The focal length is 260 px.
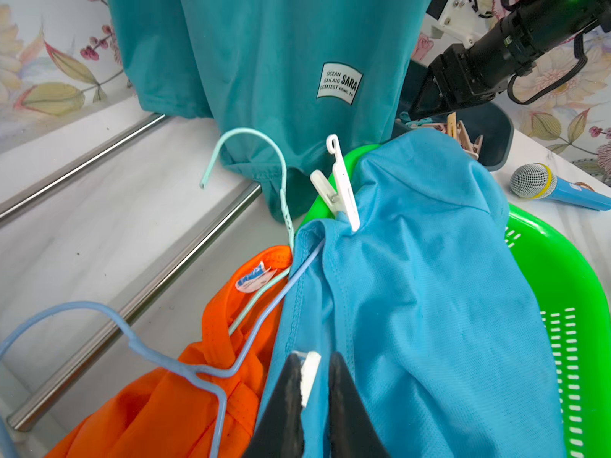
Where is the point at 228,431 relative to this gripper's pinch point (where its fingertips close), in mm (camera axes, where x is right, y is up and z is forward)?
(-42, -45, 34)

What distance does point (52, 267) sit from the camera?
0.265m

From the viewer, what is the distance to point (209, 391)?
13.6 centimetres

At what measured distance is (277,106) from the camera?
0.893ft

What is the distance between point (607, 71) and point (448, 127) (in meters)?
0.299

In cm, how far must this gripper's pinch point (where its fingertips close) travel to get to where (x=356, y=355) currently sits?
10.2

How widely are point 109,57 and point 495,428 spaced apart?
1.898ft

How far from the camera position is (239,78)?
0.260m

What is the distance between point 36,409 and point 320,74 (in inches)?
13.17

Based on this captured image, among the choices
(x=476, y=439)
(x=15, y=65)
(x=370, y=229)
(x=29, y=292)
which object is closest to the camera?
(x=476, y=439)

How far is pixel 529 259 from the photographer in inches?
10.16

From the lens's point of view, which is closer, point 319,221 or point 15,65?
point 319,221

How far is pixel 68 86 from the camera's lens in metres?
0.365

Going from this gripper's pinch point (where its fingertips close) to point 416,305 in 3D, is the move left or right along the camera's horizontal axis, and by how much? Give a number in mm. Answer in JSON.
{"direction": "right", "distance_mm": 79}

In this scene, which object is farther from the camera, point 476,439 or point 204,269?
point 204,269

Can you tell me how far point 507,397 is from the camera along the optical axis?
17.1cm

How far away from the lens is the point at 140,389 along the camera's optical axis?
0.461ft

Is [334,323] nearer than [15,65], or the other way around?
[334,323]

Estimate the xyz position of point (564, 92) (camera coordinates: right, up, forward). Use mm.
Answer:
(494, 245, 463)

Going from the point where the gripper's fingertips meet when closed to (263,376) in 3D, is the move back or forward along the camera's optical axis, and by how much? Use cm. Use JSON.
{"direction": "forward", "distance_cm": 5.3}

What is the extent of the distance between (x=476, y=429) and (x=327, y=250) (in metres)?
0.134

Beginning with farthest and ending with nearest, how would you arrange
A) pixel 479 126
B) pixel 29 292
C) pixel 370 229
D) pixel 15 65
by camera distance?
pixel 479 126
pixel 15 65
pixel 29 292
pixel 370 229

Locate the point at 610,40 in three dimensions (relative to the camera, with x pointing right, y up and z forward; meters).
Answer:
(0.500, 0.289, 0.392)

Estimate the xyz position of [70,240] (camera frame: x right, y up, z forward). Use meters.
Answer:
(-0.245, -0.011, 0.279)

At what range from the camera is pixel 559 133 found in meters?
0.503

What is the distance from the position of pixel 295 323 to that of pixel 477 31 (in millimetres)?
422

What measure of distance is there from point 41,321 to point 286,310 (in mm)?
239
